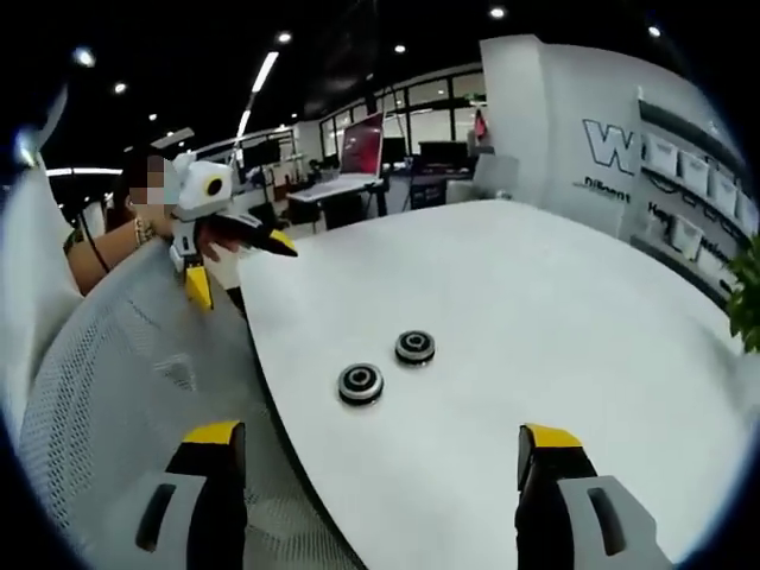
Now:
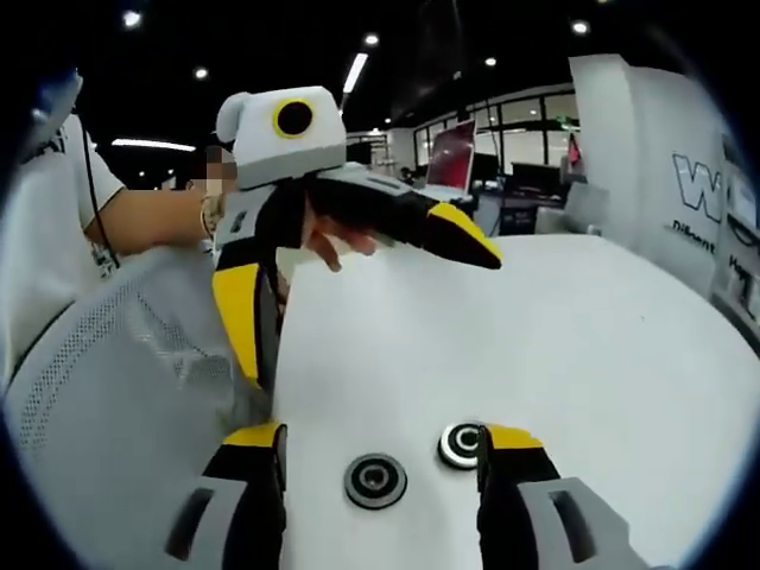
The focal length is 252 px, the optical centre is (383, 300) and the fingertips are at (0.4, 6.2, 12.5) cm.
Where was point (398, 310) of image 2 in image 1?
[335, 276]
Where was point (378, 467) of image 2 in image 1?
[361, 370]
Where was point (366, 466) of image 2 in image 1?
[352, 371]
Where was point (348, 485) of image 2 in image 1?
[341, 386]
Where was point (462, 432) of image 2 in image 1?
[410, 337]
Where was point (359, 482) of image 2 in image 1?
[349, 382]
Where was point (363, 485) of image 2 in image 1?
[353, 383]
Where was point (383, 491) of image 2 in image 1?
[368, 384]
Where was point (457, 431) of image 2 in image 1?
[406, 337]
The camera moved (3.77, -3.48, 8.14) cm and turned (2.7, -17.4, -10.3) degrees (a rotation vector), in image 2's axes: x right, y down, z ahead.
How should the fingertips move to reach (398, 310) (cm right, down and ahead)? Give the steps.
In image 1: (335, 276)
Lens distortion: small
Corrected for the turn = (335, 276) rotated by (-2.7, 17.4, 10.3) degrees = (416, 287)
Shift in y = 287 - 310 = -23 px
Pixels from centre = 287 - 300 = -13 px
Depth = (focal length * move down - pixels from centre * move ahead) / shift = (252 * (-3.48) - (-13) * 8.14) / (-23) = (-876.96 - (-105.82)) / (-23) = -771.14 / (-23) = 33.5 cm
Right of the camera = (x - centre x) * depth / focal length = (398 - 383) * 33.5 / 252 = 2.0 cm
Down from the camera = (y - centre y) * depth / focal length = (310 - 300) * 33.5 / 252 = 1.3 cm
Offset = (right, down, depth) - fingertips = (2.0, 1.3, 33.5) - (0.4, 6.2, 12.5) = (1.6, -4.9, 21.0) cm
Is that point where the fingertips would close? no
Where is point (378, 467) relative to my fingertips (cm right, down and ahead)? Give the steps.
In image 1: (361, 370)
Lens distortion: too large to triangulate
Depth by eye ≈ 14.4 cm
Right of the camera ≈ -0.3 cm
Down from the camera ≈ 11.3 cm
Offset = (right, down, depth) - fingertips = (-0.3, 11.3, 14.4) - (0.4, 6.2, 12.5) = (-0.7, 5.1, 1.9) cm
Is that point where the fingertips would close? no
